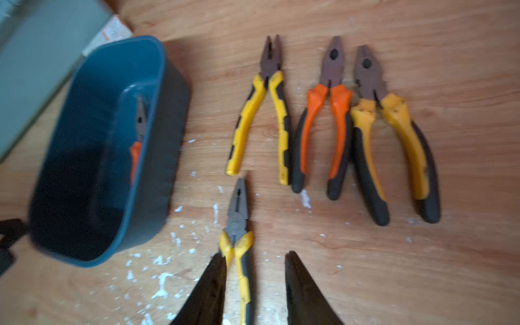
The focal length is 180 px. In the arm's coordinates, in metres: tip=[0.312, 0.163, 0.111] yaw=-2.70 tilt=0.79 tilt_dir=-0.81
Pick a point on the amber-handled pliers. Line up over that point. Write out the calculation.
Amber-handled pliers: at (376, 97)
Spot straight below the gripper: (285, 239)
Offset right in the picture ~ 0.097 m
Offset up in the picture ~ 0.125 m
Picture right, in the arm's axes = (cos(yaw), sin(yaw)) = (cos(-2.70), sin(-2.70)) = (-0.904, -0.427)
Picture up, in the arm's axes = (-sin(yaw), cos(yaw)) = (0.427, -0.904)
Move = offset right * picture right + offset up * picture up = 0.097 * (-0.904, -0.427) + 0.125 * (0.427, -0.904) = (-0.034, -0.154) m
New position = tip + move = (0.312, 0.163) + (-0.034, -0.154) = (0.278, 0.009) m
Length of the move = sqrt((-0.034)**2 + (-0.154)**2) = 0.158 m
Already lined up (within 0.02 m)? 0.158 >= 0.02, so no
